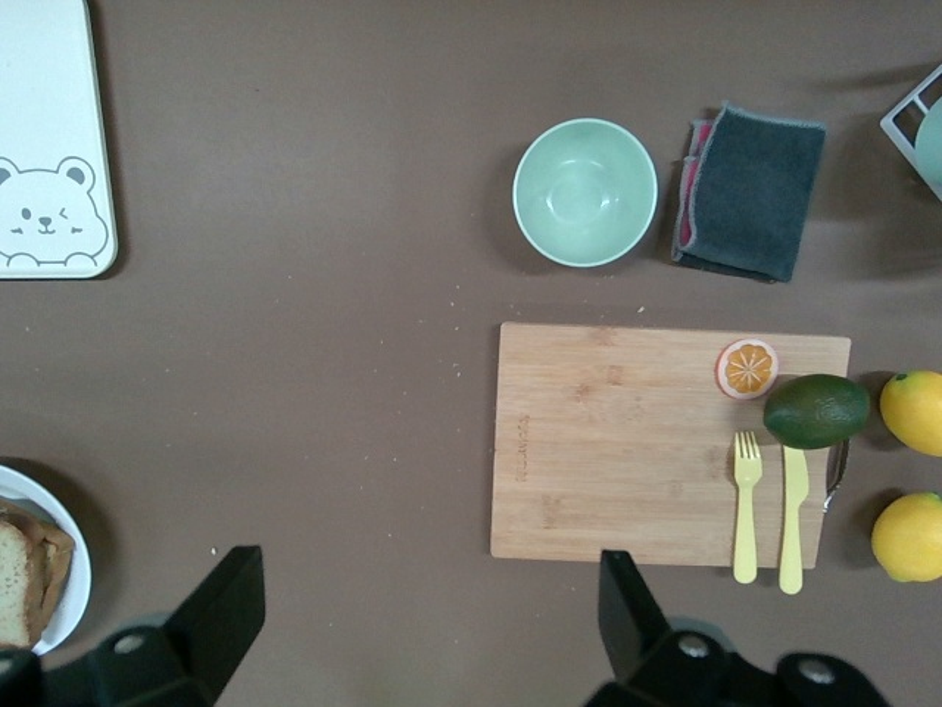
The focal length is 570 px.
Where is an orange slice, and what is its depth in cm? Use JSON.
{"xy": [746, 367], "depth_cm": 52.6}
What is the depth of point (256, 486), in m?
0.579
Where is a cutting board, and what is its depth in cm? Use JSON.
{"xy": [613, 433], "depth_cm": 54.5}
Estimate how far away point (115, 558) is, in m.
0.599
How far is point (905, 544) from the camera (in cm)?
52.0
